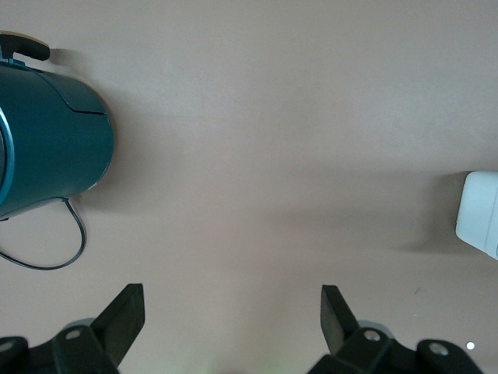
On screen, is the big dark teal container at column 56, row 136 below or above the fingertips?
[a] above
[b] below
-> a
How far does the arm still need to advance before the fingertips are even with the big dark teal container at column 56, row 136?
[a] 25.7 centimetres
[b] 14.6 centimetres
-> a
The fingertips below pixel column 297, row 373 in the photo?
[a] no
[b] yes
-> a
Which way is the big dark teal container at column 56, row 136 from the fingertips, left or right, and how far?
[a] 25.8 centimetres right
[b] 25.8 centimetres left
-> b
